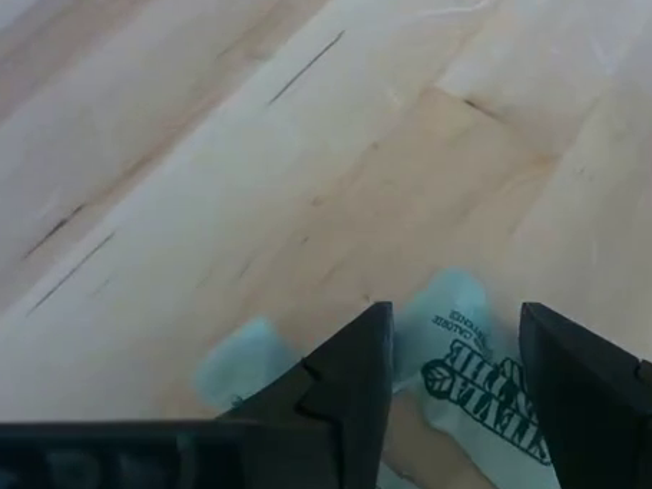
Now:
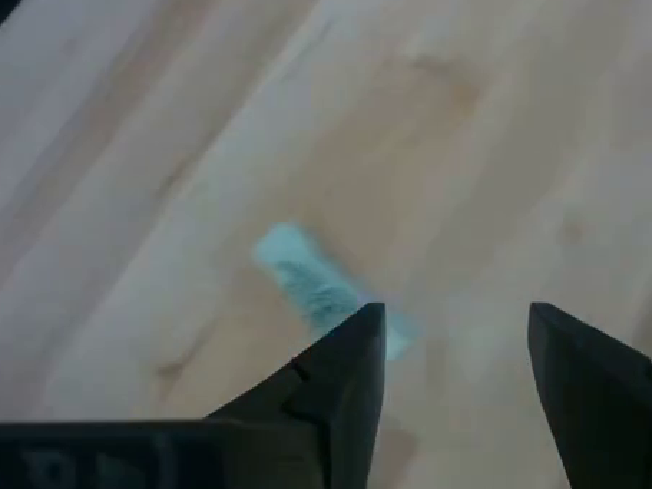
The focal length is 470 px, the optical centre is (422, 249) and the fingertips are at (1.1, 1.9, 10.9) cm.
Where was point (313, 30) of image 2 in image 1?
[318, 42]
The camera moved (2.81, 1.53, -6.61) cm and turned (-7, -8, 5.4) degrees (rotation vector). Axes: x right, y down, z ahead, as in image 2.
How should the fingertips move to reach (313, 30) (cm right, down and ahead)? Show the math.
Same point in image 1: (318, 42)
Lens distortion: small
Without the rotation = (318, 42) rotated by (7, 8, -5.4) degrees = (359, -16)
Parallax in x = 359 - 313 = 46 px
Pixels from centre = 359 - 422 = -63 px
Depth = (focal length · move right - pixels from centre · move ahead) / parallax = (470 · 2.81 - (-63) · (-6.61)) / 46 = (1320.7 - 416.43) / 46 = 904.27 / 46 = 19.7 cm
Right of the camera = (x - centre x) · depth / focal length = (313 - 422) · 19.7 / 470 = -4.6 cm
Down from the camera = (y - centre y) · depth / focal length = (30 - 249) · 19.7 / 470 = -9.2 cm
From the fingertips = (right, down, depth) - fingertips = (-4.6, -9.2, 19.7) - (1.1, 1.9, 10.9) = (-5.7, -11.1, 8.8) cm
Would the fingertips close on that exact spot? no
